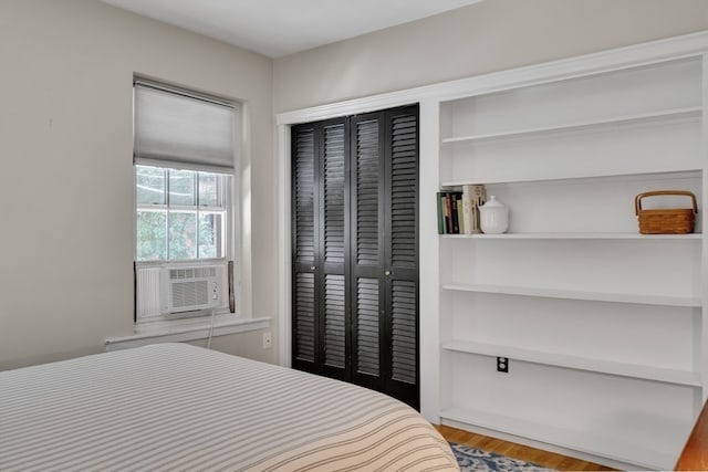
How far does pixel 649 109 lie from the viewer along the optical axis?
268 cm

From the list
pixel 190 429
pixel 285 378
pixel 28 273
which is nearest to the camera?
pixel 190 429

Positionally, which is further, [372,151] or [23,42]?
[372,151]

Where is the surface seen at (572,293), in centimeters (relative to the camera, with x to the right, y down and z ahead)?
(116, 31, 283)

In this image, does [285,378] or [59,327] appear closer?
[285,378]

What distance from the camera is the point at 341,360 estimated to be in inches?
148

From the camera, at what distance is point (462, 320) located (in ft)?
11.0

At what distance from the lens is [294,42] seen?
3758 mm

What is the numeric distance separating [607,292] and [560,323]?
313 millimetres

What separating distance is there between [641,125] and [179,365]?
8.16ft

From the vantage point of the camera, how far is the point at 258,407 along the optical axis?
1.62m

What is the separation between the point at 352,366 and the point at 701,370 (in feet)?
6.75

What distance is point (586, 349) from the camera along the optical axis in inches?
114

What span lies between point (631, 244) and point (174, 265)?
8.98ft

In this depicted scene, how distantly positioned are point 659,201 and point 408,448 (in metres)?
1.95

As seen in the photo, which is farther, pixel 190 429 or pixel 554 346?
pixel 554 346

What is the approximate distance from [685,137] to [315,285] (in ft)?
8.06

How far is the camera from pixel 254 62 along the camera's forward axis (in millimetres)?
3980

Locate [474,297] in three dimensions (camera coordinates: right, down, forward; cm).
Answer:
(75, 39, 330)

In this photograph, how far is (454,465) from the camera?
1654mm

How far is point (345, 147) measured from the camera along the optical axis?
368cm

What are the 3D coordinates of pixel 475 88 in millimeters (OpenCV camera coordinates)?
(705, -857, 3090)

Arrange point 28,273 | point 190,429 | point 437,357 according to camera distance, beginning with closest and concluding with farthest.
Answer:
1. point 190,429
2. point 28,273
3. point 437,357
